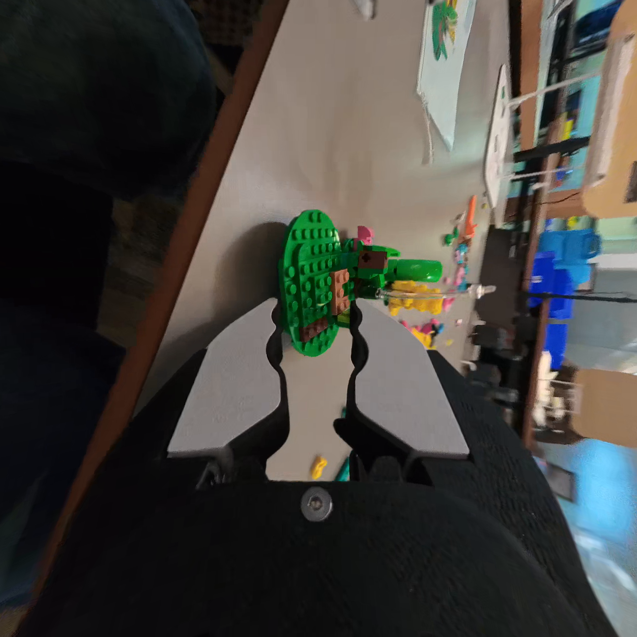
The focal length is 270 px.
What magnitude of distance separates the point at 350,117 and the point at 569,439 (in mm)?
2608

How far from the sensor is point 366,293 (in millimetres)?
163

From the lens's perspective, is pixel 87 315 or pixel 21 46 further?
pixel 87 315

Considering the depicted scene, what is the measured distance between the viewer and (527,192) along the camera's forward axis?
188.4 cm

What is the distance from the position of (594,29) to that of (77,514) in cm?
525.3

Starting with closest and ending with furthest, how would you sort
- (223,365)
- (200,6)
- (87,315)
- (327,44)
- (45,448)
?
1. (223,365)
2. (327,44)
3. (45,448)
4. (87,315)
5. (200,6)

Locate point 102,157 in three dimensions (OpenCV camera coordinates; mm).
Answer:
(-199, -147, 245)

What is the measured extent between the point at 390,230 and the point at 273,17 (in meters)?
0.158

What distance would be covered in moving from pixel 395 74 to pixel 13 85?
270mm

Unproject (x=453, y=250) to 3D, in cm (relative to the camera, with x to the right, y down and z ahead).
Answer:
(20.7, -10.5, 41.2)

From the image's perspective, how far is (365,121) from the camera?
193 mm

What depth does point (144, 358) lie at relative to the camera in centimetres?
10.7

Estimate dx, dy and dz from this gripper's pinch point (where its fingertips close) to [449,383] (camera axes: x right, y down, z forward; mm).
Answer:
(40, 27, -64)

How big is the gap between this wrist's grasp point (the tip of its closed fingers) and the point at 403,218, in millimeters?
172

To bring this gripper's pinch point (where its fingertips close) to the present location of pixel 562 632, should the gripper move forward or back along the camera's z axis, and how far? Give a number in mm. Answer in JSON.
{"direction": "back", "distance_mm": 108}

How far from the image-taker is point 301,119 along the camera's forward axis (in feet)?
0.480

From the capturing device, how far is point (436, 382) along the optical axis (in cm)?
8.1

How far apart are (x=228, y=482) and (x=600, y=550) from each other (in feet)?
14.061

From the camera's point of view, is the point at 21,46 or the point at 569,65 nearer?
the point at 21,46

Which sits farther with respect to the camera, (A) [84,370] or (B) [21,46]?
(A) [84,370]

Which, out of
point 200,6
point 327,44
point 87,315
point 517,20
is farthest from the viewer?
point 517,20

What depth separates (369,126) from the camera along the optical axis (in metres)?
0.199

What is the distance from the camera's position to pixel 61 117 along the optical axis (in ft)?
0.664

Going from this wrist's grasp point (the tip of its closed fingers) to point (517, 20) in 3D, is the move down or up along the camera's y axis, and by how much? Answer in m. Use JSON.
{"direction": "up", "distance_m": 0.632}

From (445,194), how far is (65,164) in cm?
40.8

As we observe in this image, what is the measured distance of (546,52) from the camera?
2.255ft

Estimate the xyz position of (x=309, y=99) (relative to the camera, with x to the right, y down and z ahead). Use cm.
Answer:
(-0.5, -12.3, 14.9)
